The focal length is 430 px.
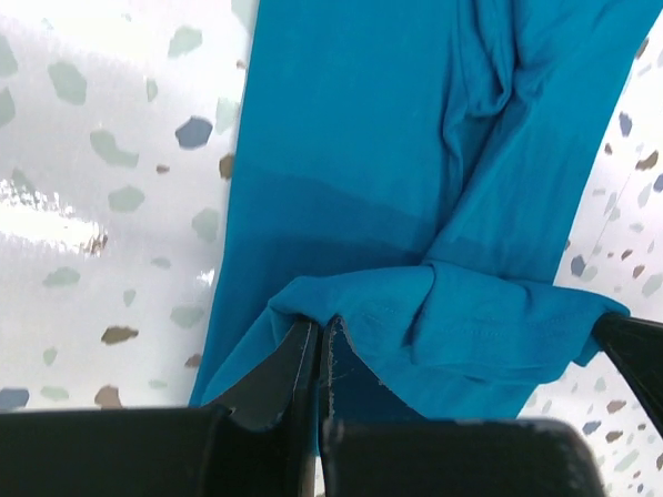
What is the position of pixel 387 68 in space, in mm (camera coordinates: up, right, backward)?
(83, 26, -199)

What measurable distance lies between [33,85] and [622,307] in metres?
0.282

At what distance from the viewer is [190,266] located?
0.203 meters

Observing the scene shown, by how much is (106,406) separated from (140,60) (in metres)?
0.159

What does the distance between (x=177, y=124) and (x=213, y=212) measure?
0.040m

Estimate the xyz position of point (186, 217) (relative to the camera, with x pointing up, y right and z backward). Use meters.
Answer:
(0.014, -0.065, -0.196)

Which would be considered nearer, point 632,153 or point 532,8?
point 532,8

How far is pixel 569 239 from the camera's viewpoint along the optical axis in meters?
0.268

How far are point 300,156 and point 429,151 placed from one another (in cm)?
6.5

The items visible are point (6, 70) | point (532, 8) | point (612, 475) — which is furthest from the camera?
point (612, 475)

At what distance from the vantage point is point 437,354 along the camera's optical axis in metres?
0.206

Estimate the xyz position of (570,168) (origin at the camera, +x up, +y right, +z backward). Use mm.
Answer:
(47, 139, -246)

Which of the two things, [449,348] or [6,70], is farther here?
[449,348]

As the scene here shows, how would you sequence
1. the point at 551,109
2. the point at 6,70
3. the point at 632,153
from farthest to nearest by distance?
the point at 632,153, the point at 551,109, the point at 6,70

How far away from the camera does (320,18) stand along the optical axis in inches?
7.31

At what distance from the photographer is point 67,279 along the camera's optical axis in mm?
189

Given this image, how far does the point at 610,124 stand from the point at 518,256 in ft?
0.324

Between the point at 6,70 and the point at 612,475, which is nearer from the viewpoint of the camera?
the point at 6,70

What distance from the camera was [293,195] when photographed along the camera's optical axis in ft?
0.673

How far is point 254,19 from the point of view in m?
0.182

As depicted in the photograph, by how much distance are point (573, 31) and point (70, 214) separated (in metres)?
0.238

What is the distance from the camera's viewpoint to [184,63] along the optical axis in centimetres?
17.9

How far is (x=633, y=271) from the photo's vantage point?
0.966 feet
